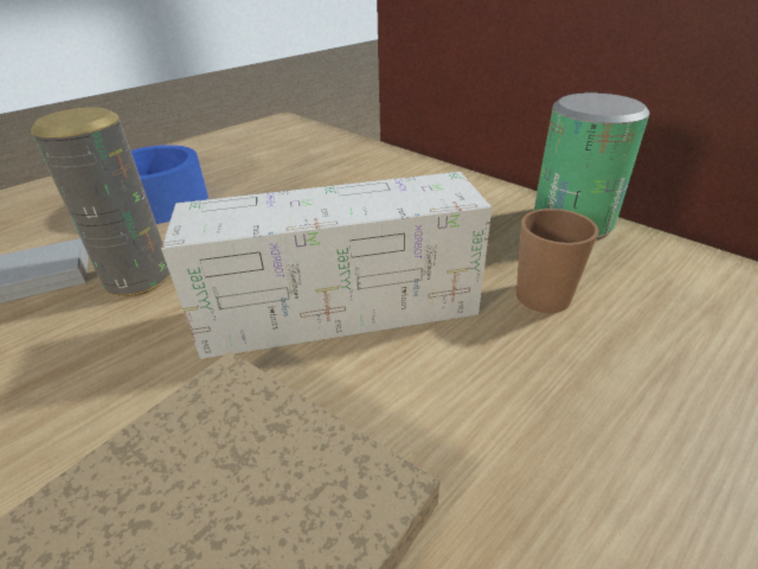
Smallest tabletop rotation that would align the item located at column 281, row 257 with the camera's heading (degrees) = 79
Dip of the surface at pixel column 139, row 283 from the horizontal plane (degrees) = 90
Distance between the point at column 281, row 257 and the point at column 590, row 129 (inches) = 10.3
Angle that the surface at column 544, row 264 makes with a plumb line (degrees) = 5
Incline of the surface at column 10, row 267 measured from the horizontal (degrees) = 0
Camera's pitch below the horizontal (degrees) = 36
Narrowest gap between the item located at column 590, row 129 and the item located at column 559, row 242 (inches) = 2.7
